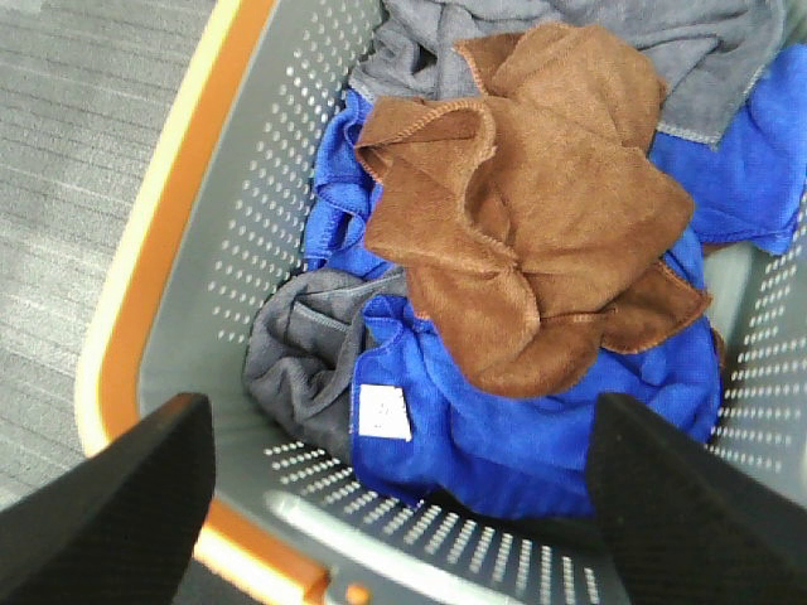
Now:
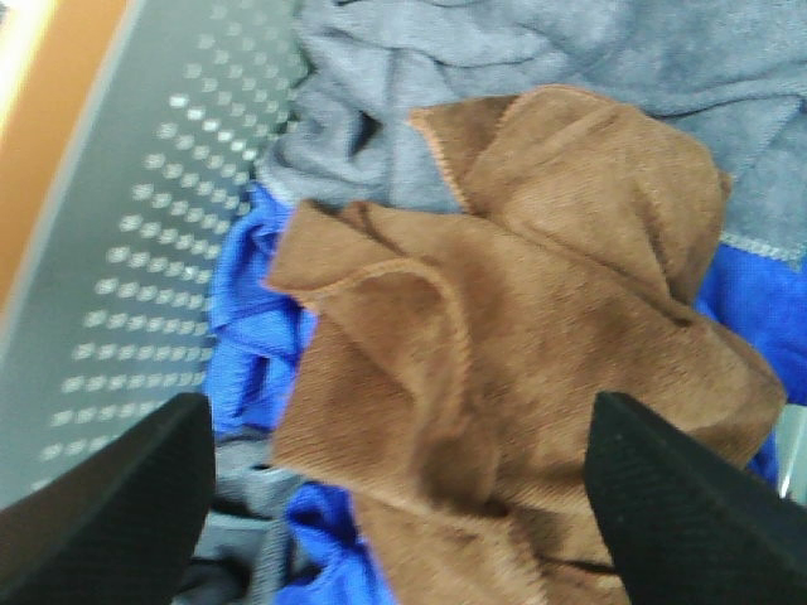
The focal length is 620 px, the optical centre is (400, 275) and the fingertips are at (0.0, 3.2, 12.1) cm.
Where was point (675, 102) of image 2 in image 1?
[634, 41]
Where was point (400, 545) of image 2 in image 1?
[444, 298]
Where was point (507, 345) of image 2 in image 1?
[517, 174]
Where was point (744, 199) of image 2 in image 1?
[679, 103]
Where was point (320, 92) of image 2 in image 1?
[393, 31]
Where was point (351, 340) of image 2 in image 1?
[416, 170]
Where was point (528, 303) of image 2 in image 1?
[531, 148]
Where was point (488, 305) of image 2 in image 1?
[505, 150]
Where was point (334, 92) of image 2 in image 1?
[402, 31]
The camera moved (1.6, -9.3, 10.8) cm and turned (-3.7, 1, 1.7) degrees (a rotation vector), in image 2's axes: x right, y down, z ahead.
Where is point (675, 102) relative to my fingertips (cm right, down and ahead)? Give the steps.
Same point in image 1: (634, 41)
Lens distortion: small
With the camera's turn undone = (634, 41) rotated by (3.7, -1, -1.7) degrees = (620, -11)
Shift in y = -11 - 102 = -113 px
Pixels from centre = -11 - 275 = -286 px
Depth = (focal length * move down - pixels from centre * move ahead) / shift = (620 * (-9.3) - (-286) * 10.8) / (-113) = (-5766 - (-3088.8)) / (-113) = -2677.2 / (-113) = 23.7 cm
Right of the camera ~ 10.4 cm
Down from the camera ~ -6.5 cm
From the fingertips = (right, down, depth) - fingertips = (10.4, -6.5, 23.7) - (0.0, 3.2, 12.1) = (10.4, -9.7, 11.6) cm
Between the fingers? no
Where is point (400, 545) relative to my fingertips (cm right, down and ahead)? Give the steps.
Same point in image 1: (444, 298)
Lens distortion: small
With the camera's turn undone = (444, 298) rotated by (3.7, -1, -1.7) degrees = (433, 257)
Shift in y = 257 - 545 = -288 px
Pixels from centre = 257 - 275 = -18 px
Depth = (focal length * move down - pixels from centre * move ahead) / shift = (620 * (-9.3) - (-18) * 10.8) / (-288) = (-5766 - (-194.4)) / (-288) = -5571.6 / (-288) = 19.3 cm
Right of the camera = (x - centre x) * depth / focal length = (400 - 400) * 19.3 / 620 = 0.0 cm
Down from the camera = (y - centre y) * depth / focal length = (545 - 275) * 19.3 / 620 = 8.4 cm
From the fingertips = (right, down, depth) - fingertips = (0.0, 8.4, 19.3) - (0.0, 3.2, 12.1) = (0.0, 5.2, 7.2) cm
Between the fingers? no
